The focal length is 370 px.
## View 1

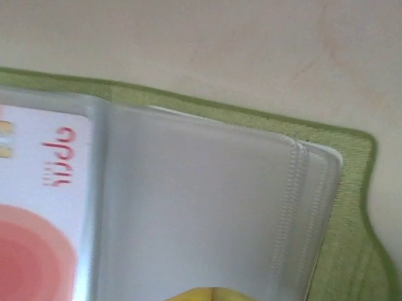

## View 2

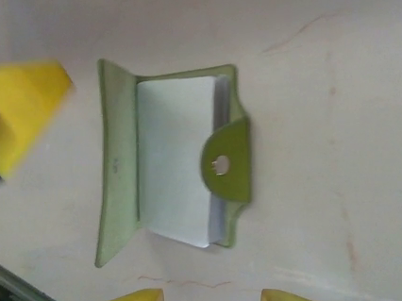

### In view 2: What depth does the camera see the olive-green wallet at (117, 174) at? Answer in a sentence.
The range from the camera to the olive-green wallet at (117, 174) is 22.6 cm.

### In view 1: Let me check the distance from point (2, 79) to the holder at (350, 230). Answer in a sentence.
Between point (2, 79) and the holder at (350, 230), the distance is 16.0 cm.

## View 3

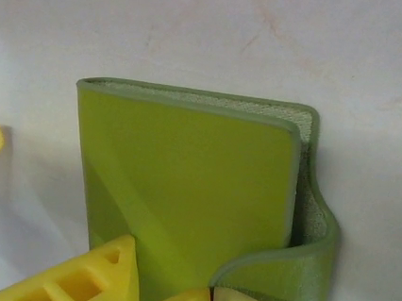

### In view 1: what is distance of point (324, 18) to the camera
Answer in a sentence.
The depth at point (324, 18) is 9.3 cm.

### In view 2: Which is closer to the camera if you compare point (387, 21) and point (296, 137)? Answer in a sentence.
Of point (387, 21) and point (296, 137), nearest the camera position is point (387, 21).

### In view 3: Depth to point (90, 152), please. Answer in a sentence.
Relative to the camera, point (90, 152) sits at a depth of 12.2 cm.

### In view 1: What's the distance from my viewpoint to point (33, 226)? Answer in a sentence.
Along the camera's viewing axis, point (33, 226) is 12.5 cm out.

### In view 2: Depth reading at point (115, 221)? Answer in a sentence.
Along the camera's viewing axis, point (115, 221) is 22.0 cm out.

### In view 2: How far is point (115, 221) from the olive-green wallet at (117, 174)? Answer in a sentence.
Measured point to point, point (115, 221) and the olive-green wallet at (117, 174) are 2.9 cm apart.

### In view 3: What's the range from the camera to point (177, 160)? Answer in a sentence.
The depth at point (177, 160) is 10.2 cm.

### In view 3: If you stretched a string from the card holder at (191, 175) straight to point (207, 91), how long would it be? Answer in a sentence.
The card holder at (191, 175) and point (207, 91) sit about 2.5 cm from each other.

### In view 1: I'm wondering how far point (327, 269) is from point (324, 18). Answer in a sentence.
The Euclidean distance from point (324, 18) to point (327, 269) measures 6.5 cm.

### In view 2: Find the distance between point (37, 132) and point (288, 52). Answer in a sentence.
The real-world distance between point (37, 132) and point (288, 52) is approximately 12.9 cm.

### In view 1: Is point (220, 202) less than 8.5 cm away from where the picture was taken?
Nope

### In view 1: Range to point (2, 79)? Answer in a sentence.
Point (2, 79) is at a depth of 17.1 cm.

